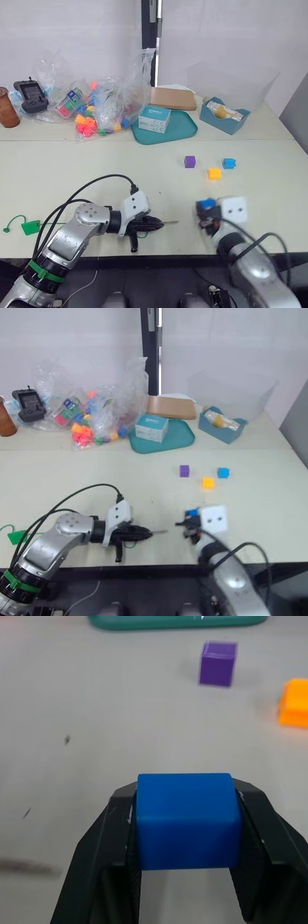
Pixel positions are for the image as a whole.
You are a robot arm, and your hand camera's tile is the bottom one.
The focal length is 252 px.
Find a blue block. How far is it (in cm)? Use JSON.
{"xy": [184, 820], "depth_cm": 6.8}
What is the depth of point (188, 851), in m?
0.073
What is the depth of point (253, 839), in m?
0.062
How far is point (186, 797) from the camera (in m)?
0.073
